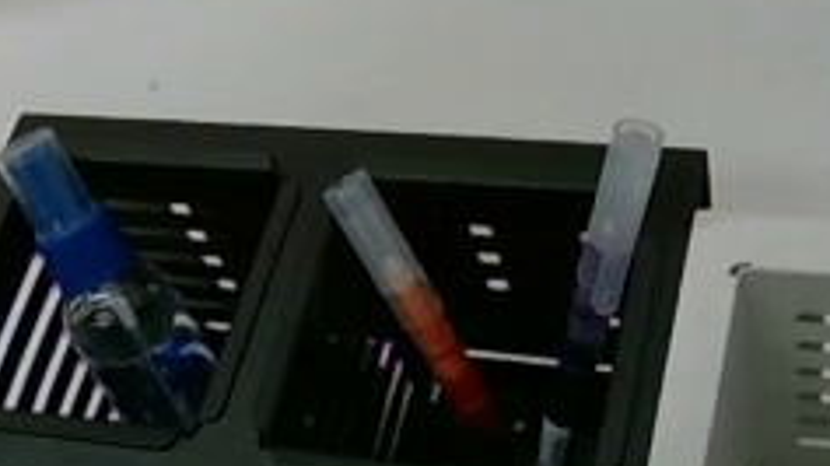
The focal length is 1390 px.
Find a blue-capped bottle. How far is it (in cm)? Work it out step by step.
Location: (134, 331)
Edges: (63, 312), (140, 257)
Apparent span = √((140 − 63)² + (312 − 257)²) = 95 px
Actual span ≈ 2.6 cm
Distance = focal length × actual span ÷ apparent span = 1390 × 2.6 ÷ 95 = 38.0 cm
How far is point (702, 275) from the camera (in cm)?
30.0
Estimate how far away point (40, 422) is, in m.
0.328
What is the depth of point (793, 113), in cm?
46.9
